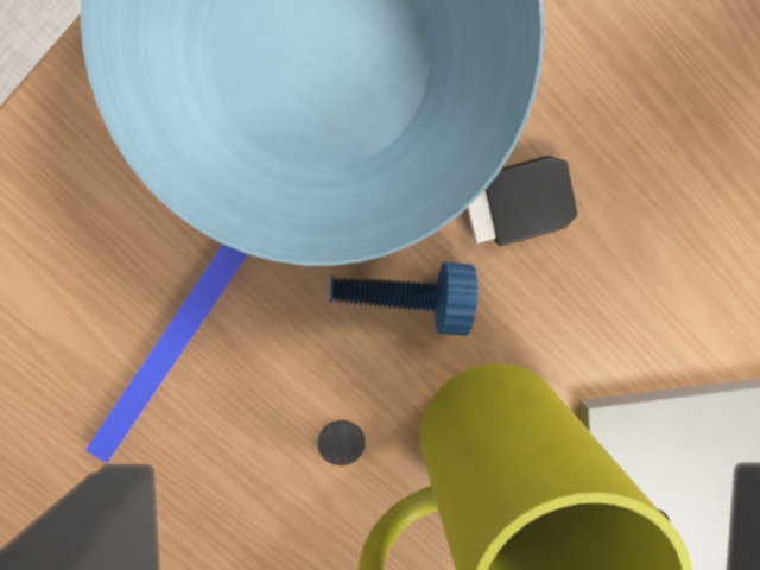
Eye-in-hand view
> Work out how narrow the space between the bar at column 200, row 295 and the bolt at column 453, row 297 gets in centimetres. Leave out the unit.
3.4
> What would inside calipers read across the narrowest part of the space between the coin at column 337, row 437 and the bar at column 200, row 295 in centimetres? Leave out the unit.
6.8
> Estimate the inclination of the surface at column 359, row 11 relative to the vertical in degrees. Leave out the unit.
90
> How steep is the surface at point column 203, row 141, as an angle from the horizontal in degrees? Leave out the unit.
55
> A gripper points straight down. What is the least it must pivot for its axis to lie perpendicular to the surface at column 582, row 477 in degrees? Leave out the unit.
90
